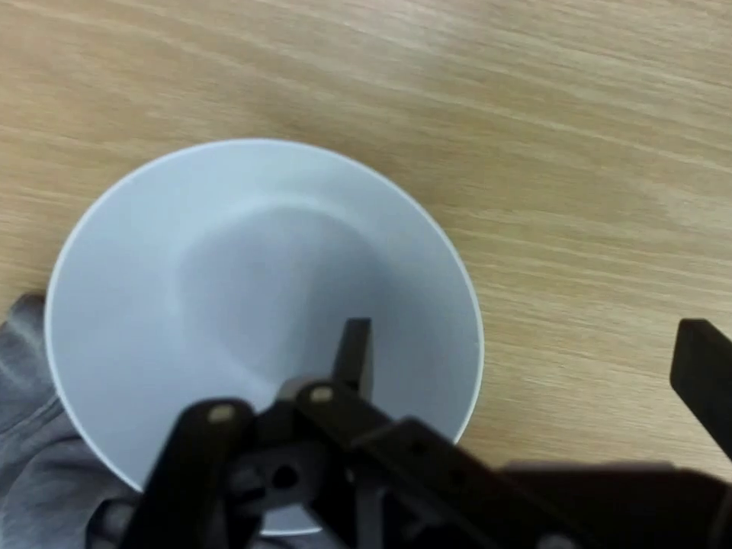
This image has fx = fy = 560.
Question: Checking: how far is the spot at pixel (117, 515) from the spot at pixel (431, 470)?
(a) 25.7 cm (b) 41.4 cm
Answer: (a)

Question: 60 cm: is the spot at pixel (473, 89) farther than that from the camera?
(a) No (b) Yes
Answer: (a)

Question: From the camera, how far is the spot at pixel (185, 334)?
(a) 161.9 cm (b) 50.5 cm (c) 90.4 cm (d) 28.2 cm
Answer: (d)

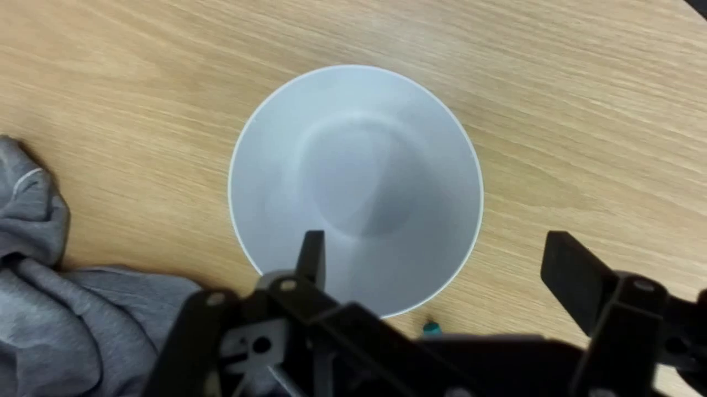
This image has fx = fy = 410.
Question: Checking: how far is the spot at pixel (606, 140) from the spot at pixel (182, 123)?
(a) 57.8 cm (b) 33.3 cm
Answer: (b)

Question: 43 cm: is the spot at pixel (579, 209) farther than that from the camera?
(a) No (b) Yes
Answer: (a)

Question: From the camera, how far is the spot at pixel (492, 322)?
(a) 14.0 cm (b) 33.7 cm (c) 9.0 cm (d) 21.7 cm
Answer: (b)

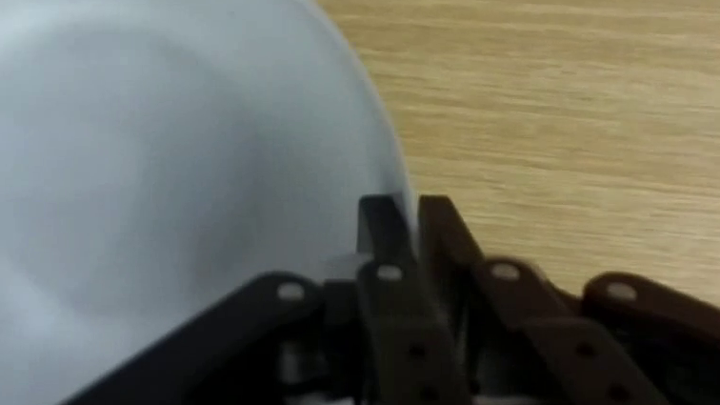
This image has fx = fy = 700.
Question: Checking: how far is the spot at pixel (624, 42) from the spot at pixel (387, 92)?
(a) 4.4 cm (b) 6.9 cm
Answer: (b)

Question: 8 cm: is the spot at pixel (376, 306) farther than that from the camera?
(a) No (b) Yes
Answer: (b)

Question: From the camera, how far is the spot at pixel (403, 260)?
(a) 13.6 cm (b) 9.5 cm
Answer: (a)

